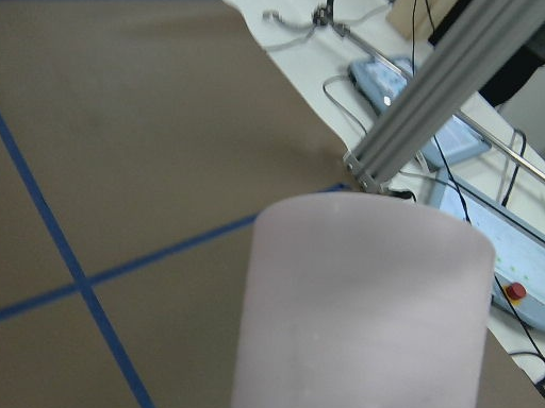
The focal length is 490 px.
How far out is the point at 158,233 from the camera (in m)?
0.496

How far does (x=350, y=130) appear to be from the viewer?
91.7cm

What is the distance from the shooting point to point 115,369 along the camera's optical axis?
0.404m

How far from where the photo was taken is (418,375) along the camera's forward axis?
120 millimetres

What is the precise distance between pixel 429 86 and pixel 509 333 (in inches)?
16.93

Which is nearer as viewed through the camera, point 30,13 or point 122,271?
point 122,271

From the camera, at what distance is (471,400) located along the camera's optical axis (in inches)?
5.66

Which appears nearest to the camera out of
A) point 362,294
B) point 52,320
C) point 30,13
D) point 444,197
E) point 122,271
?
point 362,294

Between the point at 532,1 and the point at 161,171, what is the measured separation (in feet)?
1.331

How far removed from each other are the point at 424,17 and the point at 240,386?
124.1 cm

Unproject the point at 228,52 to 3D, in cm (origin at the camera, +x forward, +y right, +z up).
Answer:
(72.5, -6.4, 22.2)

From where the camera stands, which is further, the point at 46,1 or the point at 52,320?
the point at 46,1

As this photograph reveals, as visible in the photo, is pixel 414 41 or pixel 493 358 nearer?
pixel 493 358

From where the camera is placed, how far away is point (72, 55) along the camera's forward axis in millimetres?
594

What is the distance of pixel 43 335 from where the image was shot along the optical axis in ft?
1.307

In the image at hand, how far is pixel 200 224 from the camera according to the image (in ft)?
1.716

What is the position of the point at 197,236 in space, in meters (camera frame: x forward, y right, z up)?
(0.512, -0.077, -0.034)

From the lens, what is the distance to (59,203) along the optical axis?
0.473 m

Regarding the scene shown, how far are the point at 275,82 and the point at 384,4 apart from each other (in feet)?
2.509

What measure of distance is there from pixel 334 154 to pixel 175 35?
28.0 centimetres

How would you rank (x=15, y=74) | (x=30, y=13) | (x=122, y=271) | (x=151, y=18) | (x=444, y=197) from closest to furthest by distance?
(x=122, y=271) < (x=15, y=74) < (x=30, y=13) < (x=151, y=18) < (x=444, y=197)

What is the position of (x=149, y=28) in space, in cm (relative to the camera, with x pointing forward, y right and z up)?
(68.5, -16.8, 24.2)

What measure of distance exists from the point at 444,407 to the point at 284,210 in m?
0.067
